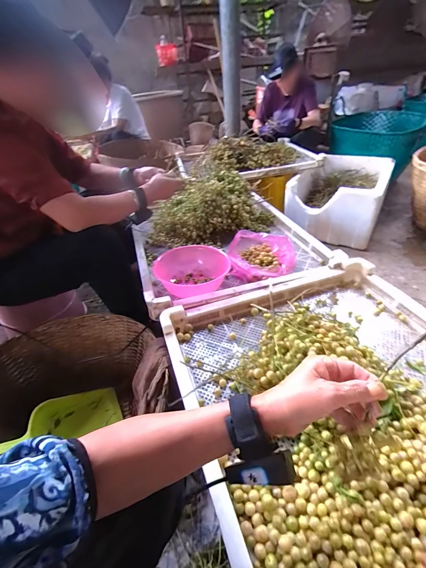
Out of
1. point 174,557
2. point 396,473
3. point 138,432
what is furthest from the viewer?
point 174,557

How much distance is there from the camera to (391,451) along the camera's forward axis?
43.9 cm

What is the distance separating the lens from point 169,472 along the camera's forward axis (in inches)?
11.68

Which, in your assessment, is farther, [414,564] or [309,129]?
[309,129]

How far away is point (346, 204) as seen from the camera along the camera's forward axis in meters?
1.356

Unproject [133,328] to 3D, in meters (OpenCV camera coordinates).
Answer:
(-0.242, 0.136, 0.867)

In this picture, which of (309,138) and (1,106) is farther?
(309,138)

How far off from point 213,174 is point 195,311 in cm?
67.7

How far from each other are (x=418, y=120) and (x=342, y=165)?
70.8 cm

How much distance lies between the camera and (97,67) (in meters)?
2.232

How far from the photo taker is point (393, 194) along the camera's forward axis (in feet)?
6.367

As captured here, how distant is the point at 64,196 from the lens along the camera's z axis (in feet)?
2.291

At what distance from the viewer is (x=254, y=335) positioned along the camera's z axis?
683mm

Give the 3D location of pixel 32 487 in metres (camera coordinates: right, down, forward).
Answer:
(-0.149, 0.169, 0.237)

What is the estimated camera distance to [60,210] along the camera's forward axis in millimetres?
723

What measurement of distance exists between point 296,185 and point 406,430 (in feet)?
4.252

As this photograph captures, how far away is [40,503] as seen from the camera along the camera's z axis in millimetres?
236

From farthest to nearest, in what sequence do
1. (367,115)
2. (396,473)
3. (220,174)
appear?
(367,115) > (220,174) > (396,473)

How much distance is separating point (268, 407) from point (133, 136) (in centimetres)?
244.9

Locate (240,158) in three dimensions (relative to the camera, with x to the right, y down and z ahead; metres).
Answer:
(0.156, -0.719, 1.634)

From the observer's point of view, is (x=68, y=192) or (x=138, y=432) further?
(x=68, y=192)

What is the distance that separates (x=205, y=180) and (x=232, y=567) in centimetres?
107.0

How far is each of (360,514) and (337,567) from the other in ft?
0.223
